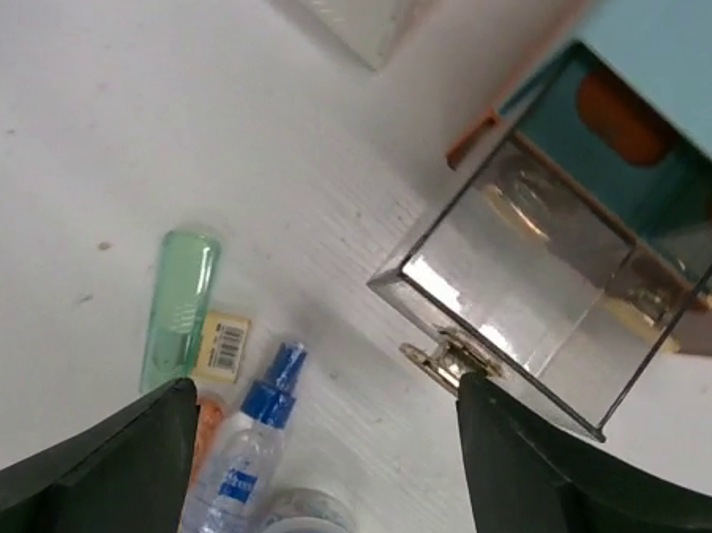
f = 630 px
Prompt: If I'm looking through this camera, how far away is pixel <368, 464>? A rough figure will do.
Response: 31 cm

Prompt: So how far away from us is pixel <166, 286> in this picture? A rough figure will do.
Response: 29 cm

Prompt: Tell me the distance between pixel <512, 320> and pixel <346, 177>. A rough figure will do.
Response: 11 cm

